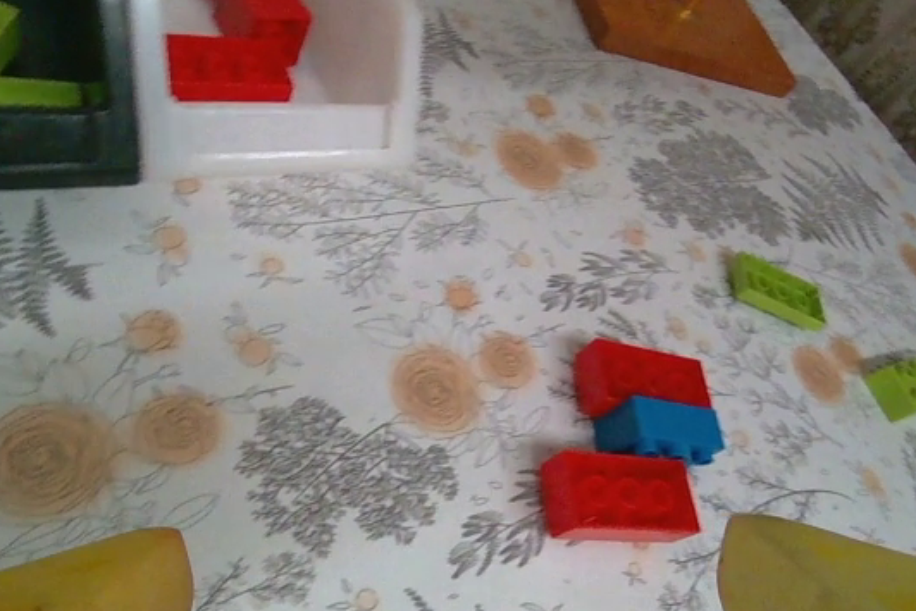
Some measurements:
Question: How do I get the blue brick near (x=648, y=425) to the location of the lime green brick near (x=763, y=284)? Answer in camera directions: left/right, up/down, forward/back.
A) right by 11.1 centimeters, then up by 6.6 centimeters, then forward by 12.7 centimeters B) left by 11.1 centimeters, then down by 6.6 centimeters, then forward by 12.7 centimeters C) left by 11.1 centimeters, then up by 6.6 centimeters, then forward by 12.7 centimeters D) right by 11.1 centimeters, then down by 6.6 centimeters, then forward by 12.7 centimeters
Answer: A

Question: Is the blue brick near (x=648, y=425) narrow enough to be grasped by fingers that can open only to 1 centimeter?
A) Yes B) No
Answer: B

